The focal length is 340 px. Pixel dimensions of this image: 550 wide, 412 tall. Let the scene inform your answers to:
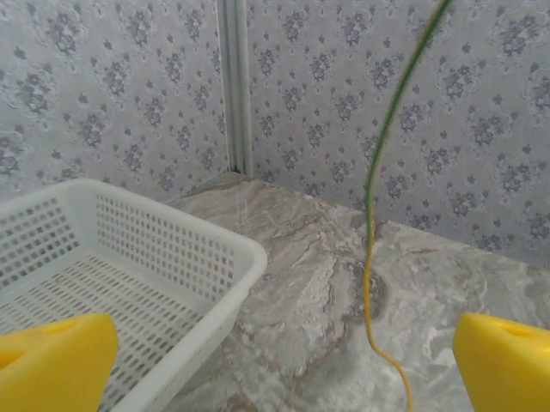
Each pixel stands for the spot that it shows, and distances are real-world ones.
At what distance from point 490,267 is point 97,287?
0.54 meters

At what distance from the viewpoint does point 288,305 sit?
421mm

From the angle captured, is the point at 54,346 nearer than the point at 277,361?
Yes

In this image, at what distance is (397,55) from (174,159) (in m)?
0.43

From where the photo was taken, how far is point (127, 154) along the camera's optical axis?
1.834ft

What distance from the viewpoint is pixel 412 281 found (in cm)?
45.8

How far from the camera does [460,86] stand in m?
0.50

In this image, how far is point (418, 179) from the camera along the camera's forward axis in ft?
1.96

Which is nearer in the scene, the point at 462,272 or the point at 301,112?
the point at 462,272

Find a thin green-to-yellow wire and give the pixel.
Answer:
(369,223)

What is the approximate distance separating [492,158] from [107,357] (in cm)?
58.2

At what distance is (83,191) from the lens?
47.6 centimetres

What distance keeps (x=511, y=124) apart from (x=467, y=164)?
8.4 centimetres

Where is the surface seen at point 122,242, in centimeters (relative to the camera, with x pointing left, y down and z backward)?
(21.9, 5.0, -46.9)

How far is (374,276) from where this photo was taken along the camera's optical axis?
1.530ft

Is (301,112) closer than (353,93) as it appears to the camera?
No

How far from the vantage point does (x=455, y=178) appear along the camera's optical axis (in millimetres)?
562

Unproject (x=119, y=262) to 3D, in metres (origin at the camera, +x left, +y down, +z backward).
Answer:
(0.226, 0.079, -0.473)
